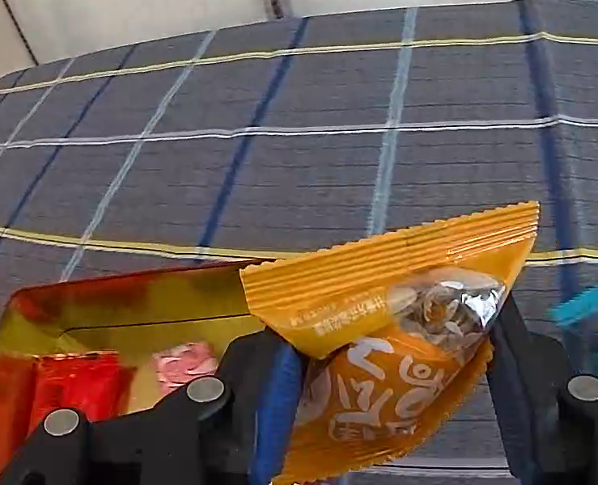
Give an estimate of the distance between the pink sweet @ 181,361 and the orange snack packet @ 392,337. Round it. 16 cm.
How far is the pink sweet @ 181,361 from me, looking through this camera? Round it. 23 cm.
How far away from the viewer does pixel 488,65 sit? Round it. 35 cm.
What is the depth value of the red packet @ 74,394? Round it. 25 cm.
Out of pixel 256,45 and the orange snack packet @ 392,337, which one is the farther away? Pixel 256,45.
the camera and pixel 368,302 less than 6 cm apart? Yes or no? No.
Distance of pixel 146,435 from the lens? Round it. 7 cm.
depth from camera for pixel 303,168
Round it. 33 cm.
